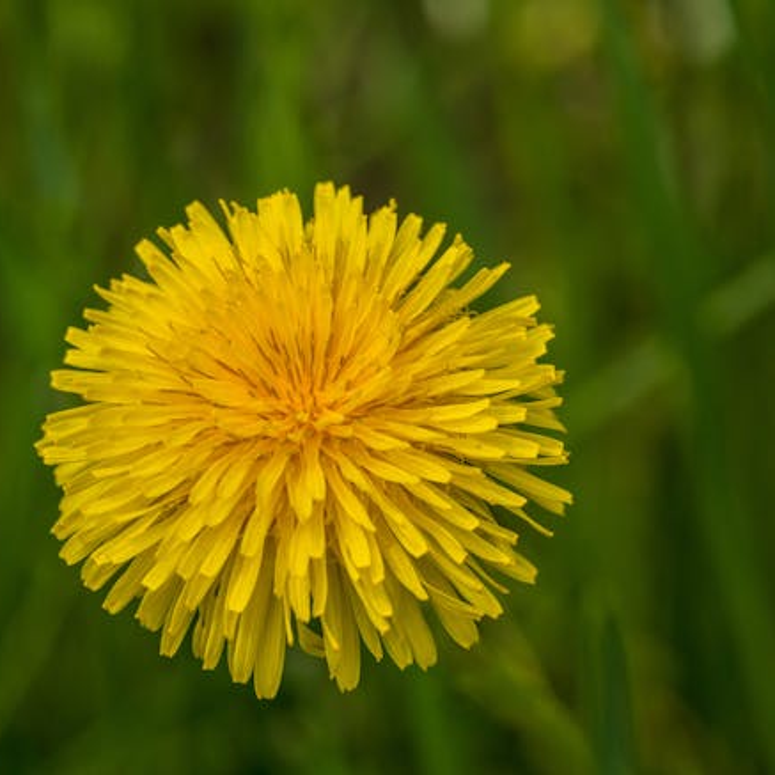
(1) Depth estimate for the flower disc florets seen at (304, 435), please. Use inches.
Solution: I'd estimate 5.8 inches.
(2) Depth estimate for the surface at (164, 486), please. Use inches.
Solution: I'd estimate 5.6 inches.
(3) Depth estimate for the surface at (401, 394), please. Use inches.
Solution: I'd estimate 5.8 inches.
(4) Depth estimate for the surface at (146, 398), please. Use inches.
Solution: I'd estimate 5.9 inches.
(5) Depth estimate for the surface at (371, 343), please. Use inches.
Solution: I'd estimate 5.9 inches.
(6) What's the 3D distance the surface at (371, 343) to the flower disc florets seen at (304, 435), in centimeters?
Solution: They're about 0.9 centimeters apart.
